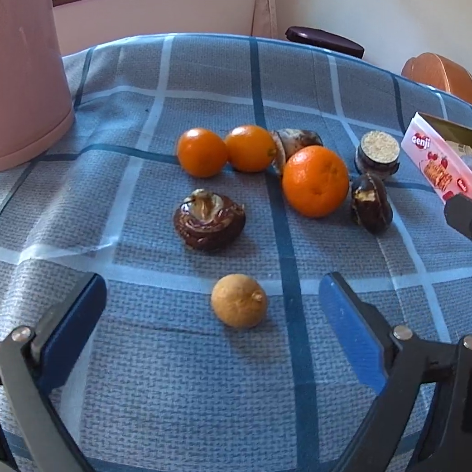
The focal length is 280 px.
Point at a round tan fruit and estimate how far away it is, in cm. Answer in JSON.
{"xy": [238, 298], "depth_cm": 11.8}
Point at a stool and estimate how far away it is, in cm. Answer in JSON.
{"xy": [319, 38], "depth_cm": 157.8}
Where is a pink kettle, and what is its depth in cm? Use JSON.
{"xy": [14, 28], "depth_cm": 15.0}
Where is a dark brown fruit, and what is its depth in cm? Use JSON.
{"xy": [372, 210], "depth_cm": 15.9}
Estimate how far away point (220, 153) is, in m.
0.196
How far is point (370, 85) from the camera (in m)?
0.306
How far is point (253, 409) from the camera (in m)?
0.096
